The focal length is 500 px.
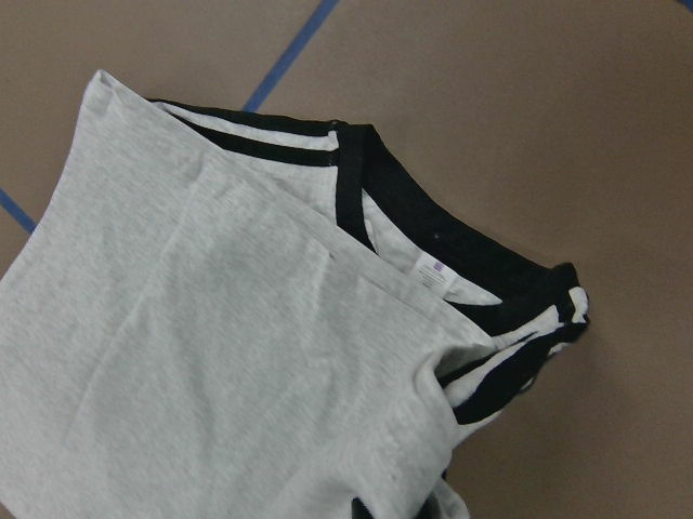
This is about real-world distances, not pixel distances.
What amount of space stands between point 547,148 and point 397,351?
0.510 feet

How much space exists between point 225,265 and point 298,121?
0.366 feet

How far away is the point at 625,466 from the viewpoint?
0.950 feet

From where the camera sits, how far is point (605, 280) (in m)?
0.295

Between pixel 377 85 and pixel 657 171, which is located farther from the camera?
pixel 377 85

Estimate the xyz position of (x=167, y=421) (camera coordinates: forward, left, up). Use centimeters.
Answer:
(35.5, 12.8, -11.6)

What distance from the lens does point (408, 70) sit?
32.6cm

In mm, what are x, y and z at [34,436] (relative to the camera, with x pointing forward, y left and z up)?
(385, 242, -138)

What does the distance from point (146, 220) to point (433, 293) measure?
0.702 feet

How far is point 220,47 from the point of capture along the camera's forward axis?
1.176 feet

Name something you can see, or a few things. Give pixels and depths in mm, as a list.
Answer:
- collar (433,231): 316 mm

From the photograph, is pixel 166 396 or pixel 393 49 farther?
pixel 166 396

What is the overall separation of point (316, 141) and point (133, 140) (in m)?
0.134

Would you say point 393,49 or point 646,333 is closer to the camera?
point 646,333

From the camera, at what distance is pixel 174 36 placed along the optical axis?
0.367 meters

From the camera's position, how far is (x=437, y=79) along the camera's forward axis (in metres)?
0.322

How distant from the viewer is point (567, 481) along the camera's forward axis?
0.296m

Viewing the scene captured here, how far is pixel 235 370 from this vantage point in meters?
0.345
